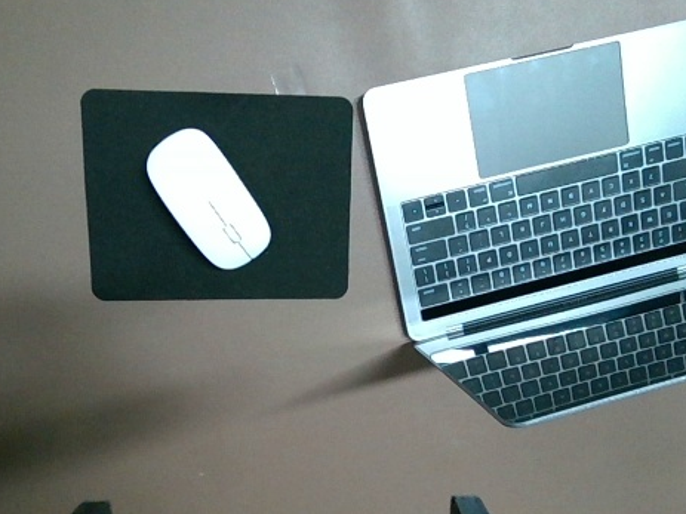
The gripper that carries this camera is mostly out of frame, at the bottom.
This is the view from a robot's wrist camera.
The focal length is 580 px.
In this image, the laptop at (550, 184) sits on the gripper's right.
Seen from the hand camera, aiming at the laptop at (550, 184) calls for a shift up.
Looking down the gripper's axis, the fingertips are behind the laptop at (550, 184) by 32.7 centimetres.
